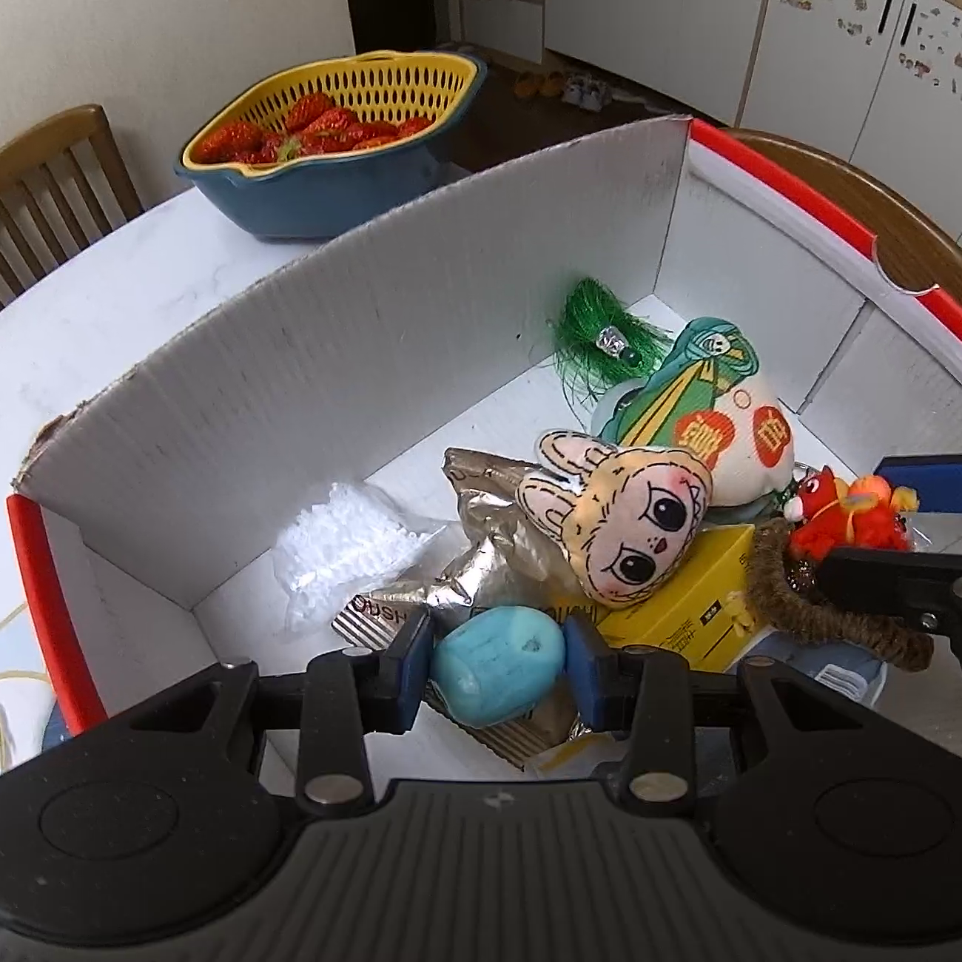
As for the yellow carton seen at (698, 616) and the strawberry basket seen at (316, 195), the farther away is the strawberry basket.
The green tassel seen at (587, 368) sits 25.2 cm from the camera.
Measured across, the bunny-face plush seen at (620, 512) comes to 5.4 cm.
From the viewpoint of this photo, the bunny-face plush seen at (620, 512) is 15.6 cm away.
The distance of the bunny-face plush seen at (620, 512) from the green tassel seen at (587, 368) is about 11.5 cm.
